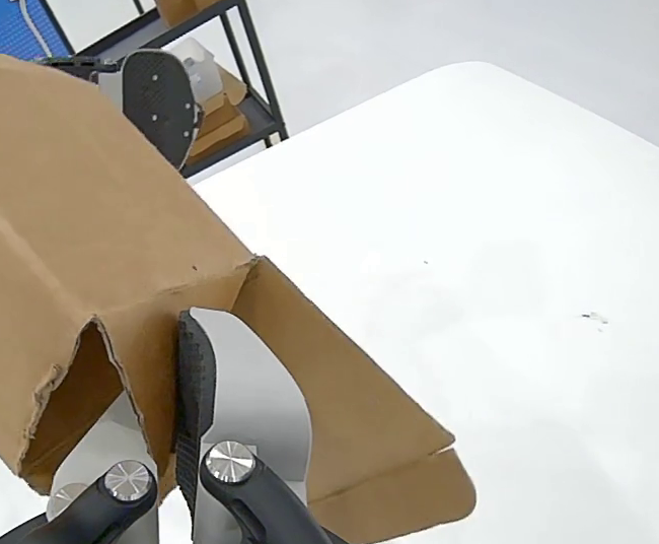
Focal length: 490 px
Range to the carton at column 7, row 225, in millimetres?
84 millimetres
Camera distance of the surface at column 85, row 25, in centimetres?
303.3 centimetres
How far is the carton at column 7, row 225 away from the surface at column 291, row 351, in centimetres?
9.0 centimetres
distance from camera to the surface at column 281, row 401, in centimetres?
9.1 centimetres
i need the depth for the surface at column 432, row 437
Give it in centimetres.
15.3 centimetres
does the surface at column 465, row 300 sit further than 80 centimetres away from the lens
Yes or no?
no
